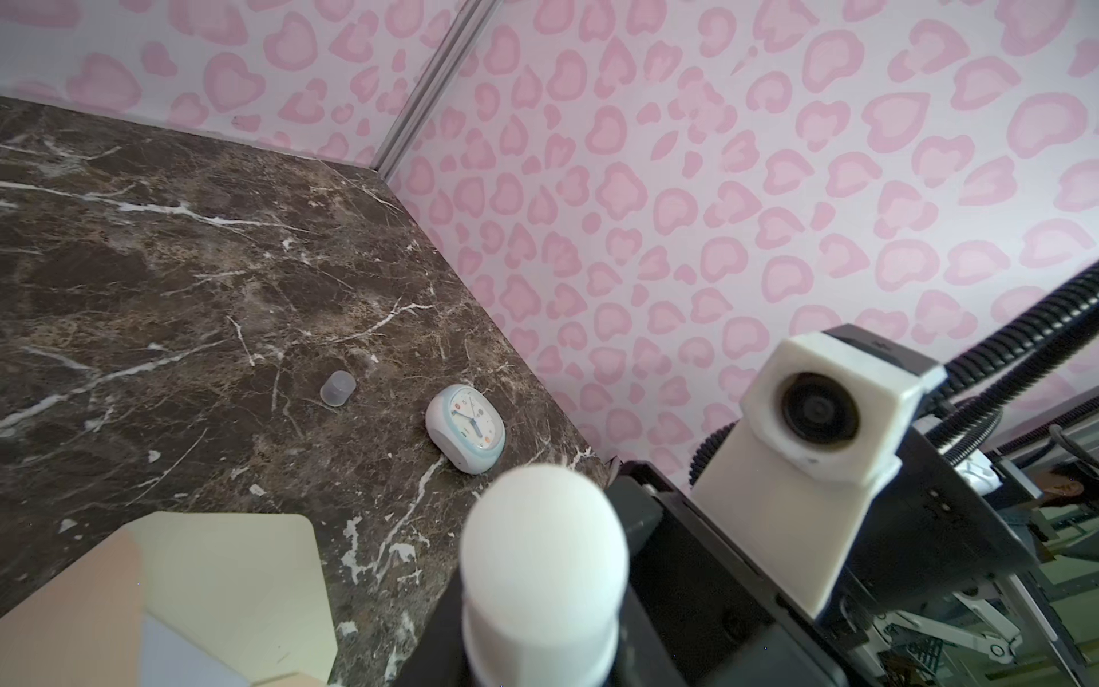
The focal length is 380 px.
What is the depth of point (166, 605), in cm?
23.0
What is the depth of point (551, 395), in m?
0.72
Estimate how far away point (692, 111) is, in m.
0.60
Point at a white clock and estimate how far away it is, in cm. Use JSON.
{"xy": [467, 428], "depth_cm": 45.1}
